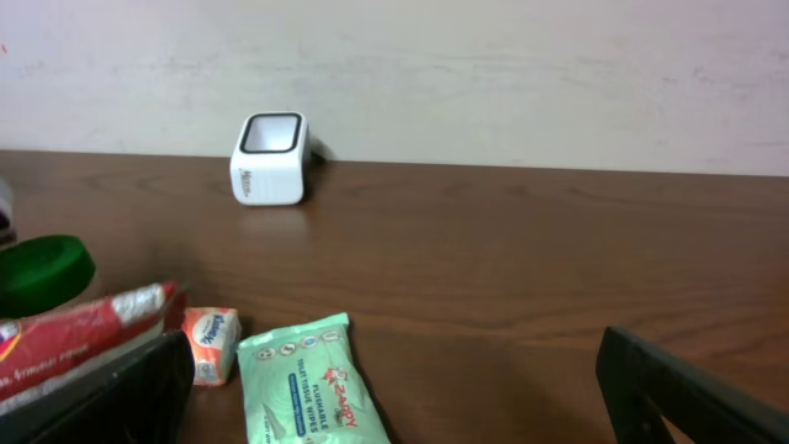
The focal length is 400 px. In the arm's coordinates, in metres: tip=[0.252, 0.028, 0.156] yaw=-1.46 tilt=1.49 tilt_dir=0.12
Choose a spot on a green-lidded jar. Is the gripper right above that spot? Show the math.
Green-lidded jar: at (47, 269)
Going straight down, the gripper lands: below the picture
Error right in the picture: about -0.237 m
Error up in the picture: about 0.149 m
Picture right, in the arm's axes = (cos(yaw), sin(yaw)) = (cos(-1.46), sin(-1.46)) = (0.111, -0.994)
Picture up, in the arm's axes = (-sin(yaw), cos(yaw)) = (0.994, 0.111)
Move = error right * picture right + error up * picture up = -0.237 * (0.111, -0.994) + 0.149 * (0.994, 0.111) = (0.122, 0.252) m
Target = tip + move = (0.252, 0.028) + (0.122, 0.252) = (0.374, 0.280) m
Length of the move = sqrt(0.122^2 + 0.252^2) = 0.280 m
Lined up (within 0.02 m)? 0.280 >= 0.02, so no
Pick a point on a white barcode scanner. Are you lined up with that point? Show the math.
White barcode scanner: at (269, 160)
Going straight down, the gripper lands: below the picture
Error right in the picture: about -0.152 m
Error up in the picture: about 0.383 m
Picture right, in the arm's axes = (cos(yaw), sin(yaw)) = (cos(-1.46), sin(-1.46)) = (0.111, -0.994)
Picture up, in the arm's axes = (-sin(yaw), cos(yaw)) = (0.994, 0.111)
Move = error right * picture right + error up * picture up = -0.152 * (0.111, -0.994) + 0.383 * (0.994, 0.111) = (0.364, 0.194) m
Target = tip + move = (0.252, 0.028) + (0.364, 0.194) = (0.616, 0.222) m
Length of the move = sqrt(0.364^2 + 0.194^2) = 0.412 m
Lined up (within 0.02 m)? 0.412 >= 0.02, so no
